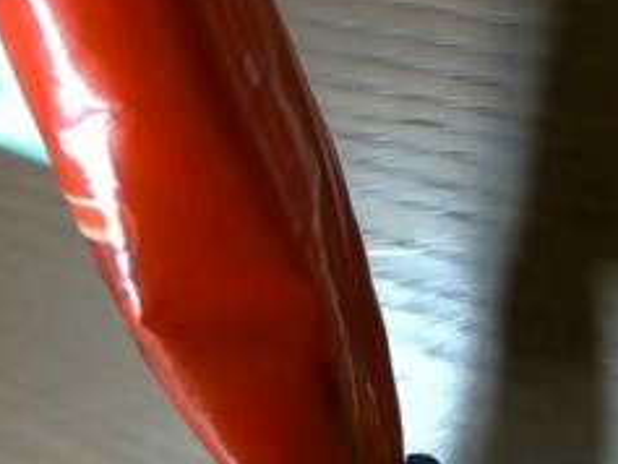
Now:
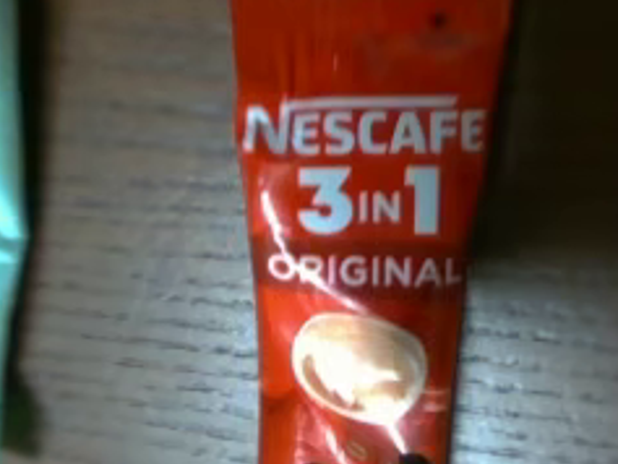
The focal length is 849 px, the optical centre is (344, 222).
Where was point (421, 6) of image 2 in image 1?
out of view
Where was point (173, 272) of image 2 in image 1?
out of view
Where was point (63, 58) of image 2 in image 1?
out of view
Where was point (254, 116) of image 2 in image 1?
out of view
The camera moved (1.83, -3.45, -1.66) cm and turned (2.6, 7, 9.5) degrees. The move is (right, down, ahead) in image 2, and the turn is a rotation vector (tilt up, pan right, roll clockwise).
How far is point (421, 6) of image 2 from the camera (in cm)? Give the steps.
Match in image 1: out of view, so can't triangulate
Estimated depth ≈ 9.9 cm
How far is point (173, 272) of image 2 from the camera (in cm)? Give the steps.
Match in image 1: out of view, so can't triangulate
Estimated depth ≈ 12.8 cm
